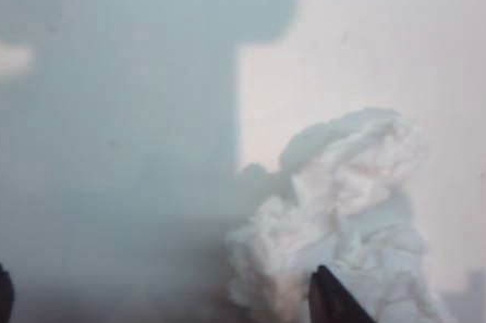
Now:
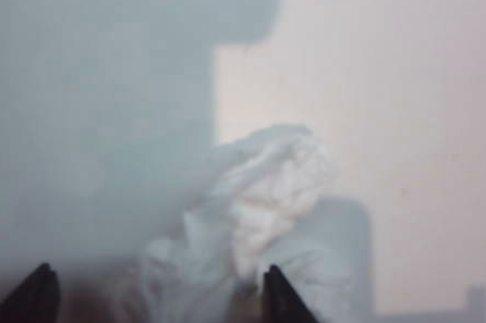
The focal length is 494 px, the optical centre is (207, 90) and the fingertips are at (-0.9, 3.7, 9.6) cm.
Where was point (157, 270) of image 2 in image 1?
[273, 221]
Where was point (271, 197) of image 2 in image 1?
[374, 165]
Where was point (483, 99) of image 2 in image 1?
out of view
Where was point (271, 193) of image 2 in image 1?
[375, 161]
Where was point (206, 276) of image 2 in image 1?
[309, 234]
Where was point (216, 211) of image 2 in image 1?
[321, 176]
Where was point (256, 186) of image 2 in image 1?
[360, 155]
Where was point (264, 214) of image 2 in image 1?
[366, 181]
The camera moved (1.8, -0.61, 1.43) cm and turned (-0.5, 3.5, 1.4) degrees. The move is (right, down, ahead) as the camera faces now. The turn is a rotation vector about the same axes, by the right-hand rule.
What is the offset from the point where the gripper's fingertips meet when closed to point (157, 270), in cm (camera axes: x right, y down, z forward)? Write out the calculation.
Same point in image 1: (273, 221)
Lens distortion: small
Without the rotation = (273, 221) rotated by (0.5, -3.5, -1.4) degrees = (245, 214)
Disparity in x = 245 − 157 = 88 px
Pixels from centre = 245 − 207 = 38 px
Depth = (focal length × move right − pixels from centre × move ahead) ÷ disparity = (494 × 1.8 − 38 × 1.43) ÷ 88 = (889.2 − 54.34) ÷ 88 = 834.86 ÷ 88 = 9.5 cm
Right of the camera = (x − centre x) × depth ÷ focal length = (157 − 207) × 9.5 ÷ 494 = -1.0 cm
Down from the camera = (y − centre y) × depth ÷ focal length = (270 − 90) × 9.5 ÷ 494 = 3.5 cm
Offset = (right, down, depth) − fingertips = (-1.0, 3.5, 9.5) − (-0.9, 3.7, 9.6) = (-0.1, -0.2, -0.1) cm
Between the fingers? yes
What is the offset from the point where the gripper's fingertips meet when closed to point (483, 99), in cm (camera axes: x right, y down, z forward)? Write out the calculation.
Same point in image 1: out of view, so can't triangulate
Depth ≈ 12.4 cm
Right of the camera = (x − centre x) × depth ÷ focal length = (483 − 207) × 12.4 ÷ 494 = 6.9 cm
Down from the camera = (y − centre y) × depth ÷ focal length = (99 − 90) × 12.4 ÷ 494 = 0.2 cm
Offset = (right, down, depth) − fingertips = (6.9, 0.2, 12.4) − (-0.9, 3.7, 9.6) = (7.8, -3.5, 2.8) cm
Between the fingers? no
